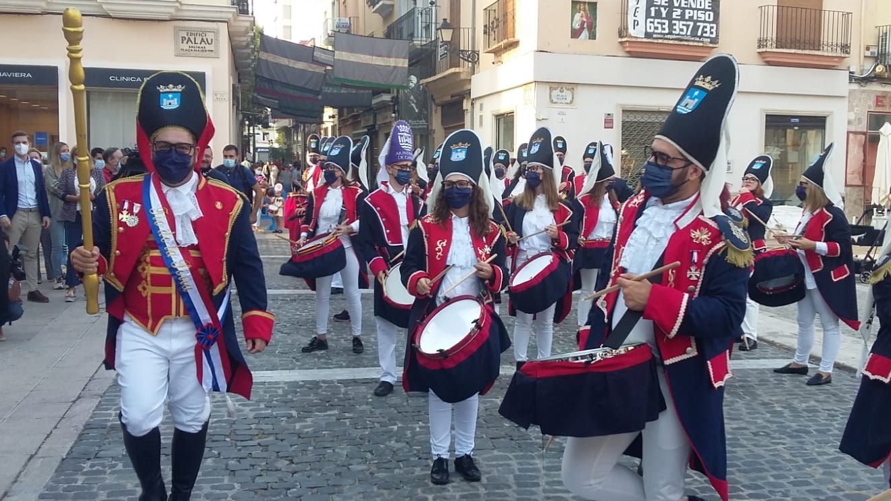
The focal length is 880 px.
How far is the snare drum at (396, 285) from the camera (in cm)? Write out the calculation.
Edges: (390, 268), (409, 309)
True span ≈ 35.1 cm
Apparent span = √((409 − 390)² + (309 − 268)²) = 45 px
Distance from the camera = focal length × true span ÷ apparent span = 880 × 35.1 ÷ 45 = 686.4 cm
